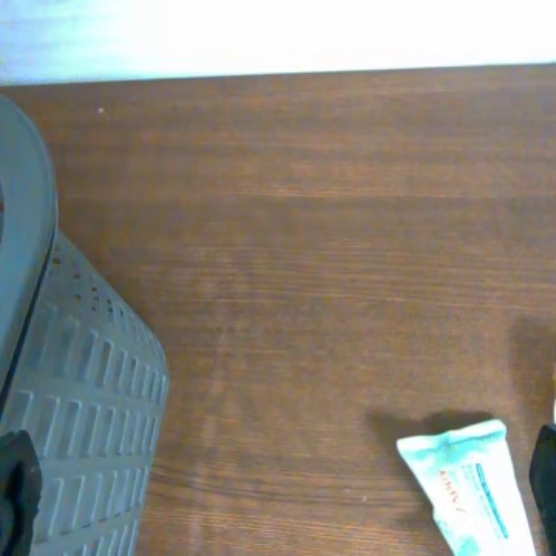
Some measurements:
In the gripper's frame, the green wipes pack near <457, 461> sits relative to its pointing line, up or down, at 20.7 cm down.
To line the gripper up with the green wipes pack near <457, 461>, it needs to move 12.2 cm right.
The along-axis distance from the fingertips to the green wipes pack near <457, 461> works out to 19.8 cm.
